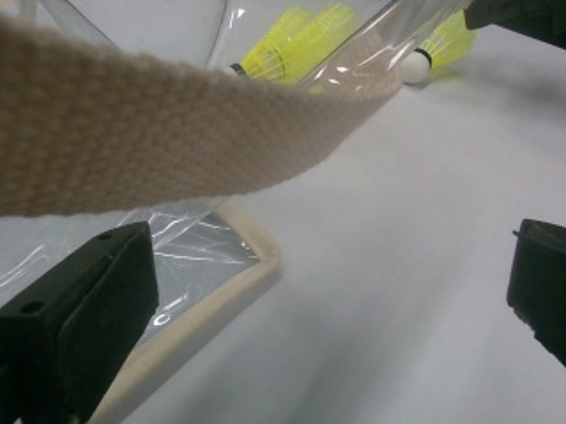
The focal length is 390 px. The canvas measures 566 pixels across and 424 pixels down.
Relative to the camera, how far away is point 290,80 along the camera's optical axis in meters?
0.27

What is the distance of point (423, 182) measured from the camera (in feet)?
0.79

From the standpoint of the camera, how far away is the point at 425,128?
289 millimetres

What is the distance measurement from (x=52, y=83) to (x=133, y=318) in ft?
0.19

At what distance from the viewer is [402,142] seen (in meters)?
0.27

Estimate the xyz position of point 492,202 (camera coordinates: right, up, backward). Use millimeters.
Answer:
(133, 6, -240)

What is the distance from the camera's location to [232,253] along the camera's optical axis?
178 mm

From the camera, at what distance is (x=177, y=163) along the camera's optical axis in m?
0.05

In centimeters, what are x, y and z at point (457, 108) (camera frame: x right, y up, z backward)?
(14.7, 8.7, -31.9)

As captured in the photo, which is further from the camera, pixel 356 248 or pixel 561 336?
pixel 356 248

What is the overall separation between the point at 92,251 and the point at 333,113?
0.05 meters

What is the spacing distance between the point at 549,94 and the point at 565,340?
0.39 metres

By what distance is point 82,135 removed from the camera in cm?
4.0

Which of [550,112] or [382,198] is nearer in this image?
[382,198]

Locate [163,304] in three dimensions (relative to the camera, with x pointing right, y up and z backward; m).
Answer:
(-0.048, -0.038, -0.157)

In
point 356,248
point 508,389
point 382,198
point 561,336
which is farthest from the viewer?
point 382,198

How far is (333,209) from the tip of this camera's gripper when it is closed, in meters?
0.10

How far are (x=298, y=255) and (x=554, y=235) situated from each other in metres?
0.12

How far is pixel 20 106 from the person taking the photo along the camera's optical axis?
34 mm

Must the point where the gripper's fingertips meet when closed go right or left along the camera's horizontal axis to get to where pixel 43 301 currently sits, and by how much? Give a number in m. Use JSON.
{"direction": "left", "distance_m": 0.049}

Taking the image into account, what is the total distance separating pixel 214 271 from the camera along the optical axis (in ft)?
0.56

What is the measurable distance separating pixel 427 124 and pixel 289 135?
0.26 meters

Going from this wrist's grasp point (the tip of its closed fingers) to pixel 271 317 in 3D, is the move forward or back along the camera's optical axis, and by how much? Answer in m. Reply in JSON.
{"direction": "forward", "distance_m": 0.050}

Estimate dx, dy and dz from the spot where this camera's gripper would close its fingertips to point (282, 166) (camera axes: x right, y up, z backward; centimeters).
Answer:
(-1.3, 1.6, 4.2)

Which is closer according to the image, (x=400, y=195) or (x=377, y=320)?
(x=377, y=320)

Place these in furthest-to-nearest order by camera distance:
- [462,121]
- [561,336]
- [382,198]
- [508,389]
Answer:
[462,121] → [382,198] → [508,389] → [561,336]

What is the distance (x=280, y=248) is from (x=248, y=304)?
0.116 ft
